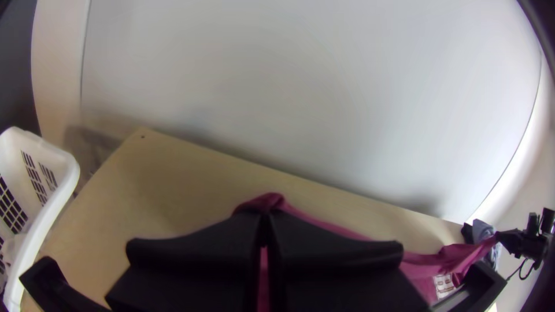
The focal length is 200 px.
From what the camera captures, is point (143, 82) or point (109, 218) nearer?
point (109, 218)

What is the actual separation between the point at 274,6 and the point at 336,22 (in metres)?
0.12

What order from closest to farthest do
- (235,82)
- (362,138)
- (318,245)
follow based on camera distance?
(318,245) → (235,82) → (362,138)

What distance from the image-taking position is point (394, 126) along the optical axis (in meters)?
0.41

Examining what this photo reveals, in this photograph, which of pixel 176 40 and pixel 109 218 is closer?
pixel 109 218

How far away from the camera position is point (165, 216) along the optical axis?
8.54 inches

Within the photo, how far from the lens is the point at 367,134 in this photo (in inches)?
16.80

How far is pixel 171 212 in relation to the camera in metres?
0.22

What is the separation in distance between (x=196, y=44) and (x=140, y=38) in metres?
0.15

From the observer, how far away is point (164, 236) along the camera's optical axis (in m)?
0.20

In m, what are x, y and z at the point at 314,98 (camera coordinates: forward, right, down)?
(0.391, 0.105, -0.127)

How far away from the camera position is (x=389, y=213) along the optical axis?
37.2 centimetres

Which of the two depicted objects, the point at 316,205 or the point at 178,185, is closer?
the point at 178,185

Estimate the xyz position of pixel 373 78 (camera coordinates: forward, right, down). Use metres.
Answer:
(0.349, 0.232, -0.172)

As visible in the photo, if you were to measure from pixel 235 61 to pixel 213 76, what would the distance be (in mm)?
58

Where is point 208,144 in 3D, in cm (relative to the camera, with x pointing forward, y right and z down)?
(47.2, -13.2, -3.8)

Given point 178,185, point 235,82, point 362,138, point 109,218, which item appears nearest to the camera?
point 109,218

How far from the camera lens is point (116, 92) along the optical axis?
40.2 centimetres

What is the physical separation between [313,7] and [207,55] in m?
0.23

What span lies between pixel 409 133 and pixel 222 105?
46.7 cm

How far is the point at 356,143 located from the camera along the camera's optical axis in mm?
444

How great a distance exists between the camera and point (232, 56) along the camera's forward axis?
1.155 ft

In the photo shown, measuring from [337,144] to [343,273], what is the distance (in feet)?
1.46
